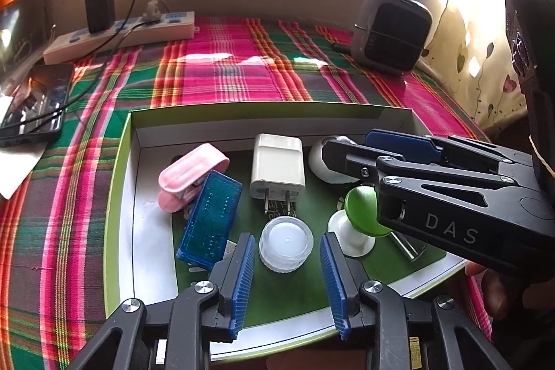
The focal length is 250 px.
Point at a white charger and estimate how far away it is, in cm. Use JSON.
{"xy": [278, 157], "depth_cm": 15.7}
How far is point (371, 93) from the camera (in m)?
0.295
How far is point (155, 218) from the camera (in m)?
0.133
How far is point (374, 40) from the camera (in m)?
0.310
